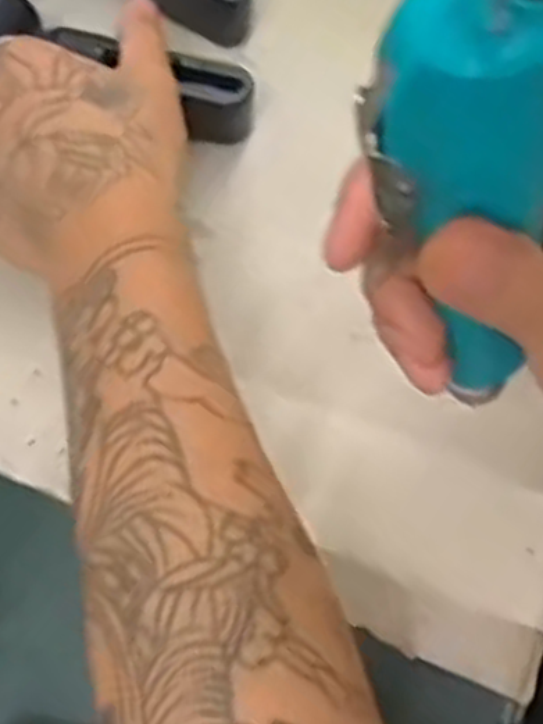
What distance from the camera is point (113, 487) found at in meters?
0.320

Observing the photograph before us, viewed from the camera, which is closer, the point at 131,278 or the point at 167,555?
the point at 167,555

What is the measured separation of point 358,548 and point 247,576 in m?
0.155

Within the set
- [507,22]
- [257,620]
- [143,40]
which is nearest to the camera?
[507,22]

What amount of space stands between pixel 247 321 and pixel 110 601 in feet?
0.644

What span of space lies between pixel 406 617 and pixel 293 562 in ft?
0.470

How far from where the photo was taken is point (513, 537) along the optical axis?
1.484 feet

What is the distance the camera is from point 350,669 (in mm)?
302

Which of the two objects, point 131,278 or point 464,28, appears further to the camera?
point 131,278

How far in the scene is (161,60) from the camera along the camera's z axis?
44.5 cm

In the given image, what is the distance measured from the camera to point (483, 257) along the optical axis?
0.240 metres

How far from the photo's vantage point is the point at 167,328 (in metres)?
0.355

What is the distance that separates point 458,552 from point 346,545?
0.154 ft

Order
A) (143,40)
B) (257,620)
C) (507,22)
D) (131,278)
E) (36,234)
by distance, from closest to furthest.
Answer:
(507,22)
(257,620)
(131,278)
(36,234)
(143,40)

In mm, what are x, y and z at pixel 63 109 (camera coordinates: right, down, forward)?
(-82, -100, 405)

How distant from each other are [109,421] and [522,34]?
0.187 metres

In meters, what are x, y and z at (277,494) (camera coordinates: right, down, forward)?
(0.002, 0.041, 0.330)

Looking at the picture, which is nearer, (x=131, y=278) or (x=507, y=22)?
(x=507, y=22)

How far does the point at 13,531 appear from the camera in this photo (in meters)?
0.462

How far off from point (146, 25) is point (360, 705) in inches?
11.78

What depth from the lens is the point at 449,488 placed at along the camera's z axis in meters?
0.458

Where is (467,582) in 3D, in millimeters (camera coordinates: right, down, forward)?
(80, 90, 445)

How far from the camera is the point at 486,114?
21.4 cm
